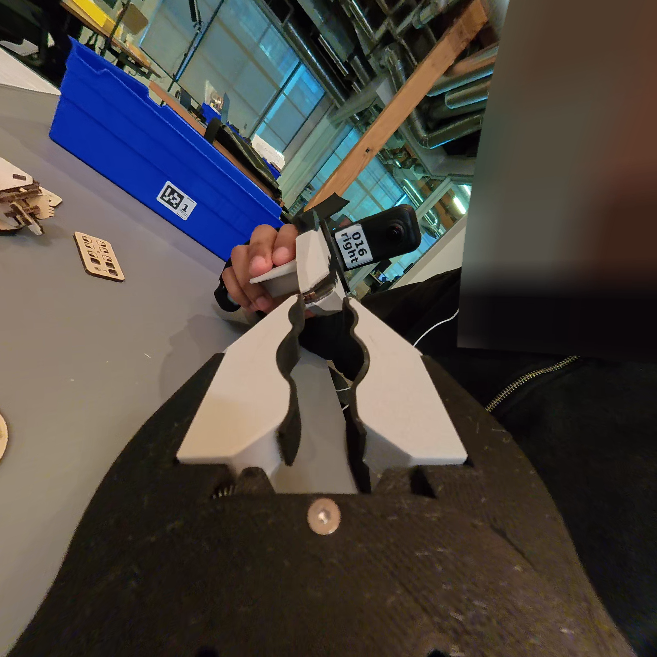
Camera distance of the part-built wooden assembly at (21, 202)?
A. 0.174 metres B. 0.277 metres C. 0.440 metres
A
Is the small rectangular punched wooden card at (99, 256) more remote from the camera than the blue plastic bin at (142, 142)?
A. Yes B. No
B
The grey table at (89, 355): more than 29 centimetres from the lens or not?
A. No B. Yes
A
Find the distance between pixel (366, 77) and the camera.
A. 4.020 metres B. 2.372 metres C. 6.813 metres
A
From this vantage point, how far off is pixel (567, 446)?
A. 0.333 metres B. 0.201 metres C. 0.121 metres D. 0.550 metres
B
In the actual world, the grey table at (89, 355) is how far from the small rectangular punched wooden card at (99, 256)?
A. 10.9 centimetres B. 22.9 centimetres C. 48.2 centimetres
A
